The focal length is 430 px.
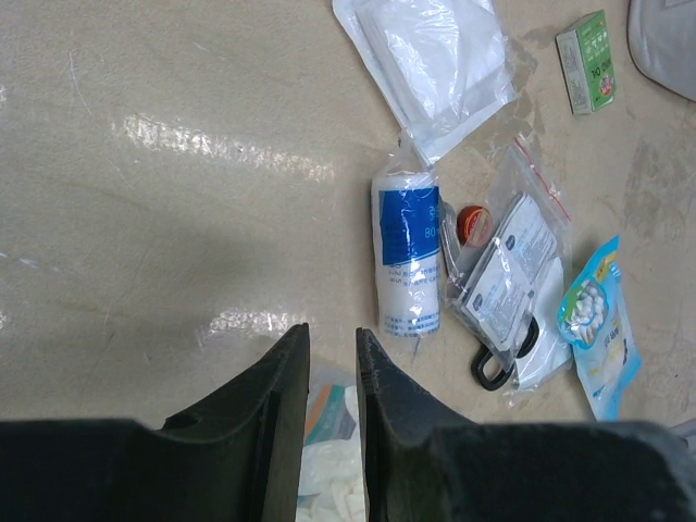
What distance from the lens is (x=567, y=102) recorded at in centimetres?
30.2

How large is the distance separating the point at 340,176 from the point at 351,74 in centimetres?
5.0

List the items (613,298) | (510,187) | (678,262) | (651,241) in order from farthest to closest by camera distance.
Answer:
(678,262), (651,241), (613,298), (510,187)

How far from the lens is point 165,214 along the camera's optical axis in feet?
0.556

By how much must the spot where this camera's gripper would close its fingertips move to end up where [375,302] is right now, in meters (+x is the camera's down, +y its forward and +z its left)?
(-0.003, 0.085, -0.020)

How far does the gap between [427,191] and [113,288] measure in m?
0.142

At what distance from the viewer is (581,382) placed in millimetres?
341

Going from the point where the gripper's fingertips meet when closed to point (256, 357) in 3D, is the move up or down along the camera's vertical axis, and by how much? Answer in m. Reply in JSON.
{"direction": "down", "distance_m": 0.019}

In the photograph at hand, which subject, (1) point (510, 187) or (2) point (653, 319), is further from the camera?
(2) point (653, 319)

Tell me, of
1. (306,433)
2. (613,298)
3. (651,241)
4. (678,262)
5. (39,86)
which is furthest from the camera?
(678,262)

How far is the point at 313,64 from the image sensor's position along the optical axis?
195 mm

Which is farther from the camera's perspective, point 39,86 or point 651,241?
point 651,241

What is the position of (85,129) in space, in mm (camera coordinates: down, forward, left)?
(-49, 151, 97)

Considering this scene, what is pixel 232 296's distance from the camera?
189 mm

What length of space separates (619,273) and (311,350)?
278mm

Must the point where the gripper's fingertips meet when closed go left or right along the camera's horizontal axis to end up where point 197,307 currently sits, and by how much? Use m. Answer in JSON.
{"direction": "left", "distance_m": 0.059}

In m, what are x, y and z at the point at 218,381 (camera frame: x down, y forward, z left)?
(0.053, 0.191, 0.062)

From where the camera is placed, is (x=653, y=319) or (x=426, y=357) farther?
(x=653, y=319)

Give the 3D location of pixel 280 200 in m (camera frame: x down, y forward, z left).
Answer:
(-0.029, 0.195, 0.034)

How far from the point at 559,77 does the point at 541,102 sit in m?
0.027

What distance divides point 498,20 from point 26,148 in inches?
9.17

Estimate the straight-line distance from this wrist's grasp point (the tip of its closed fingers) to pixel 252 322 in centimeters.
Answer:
6.2

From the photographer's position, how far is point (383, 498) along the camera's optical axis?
0.065 metres

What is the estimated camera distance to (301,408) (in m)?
0.137

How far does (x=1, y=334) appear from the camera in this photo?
0.146m

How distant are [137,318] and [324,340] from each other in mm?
89

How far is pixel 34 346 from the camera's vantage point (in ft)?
0.498
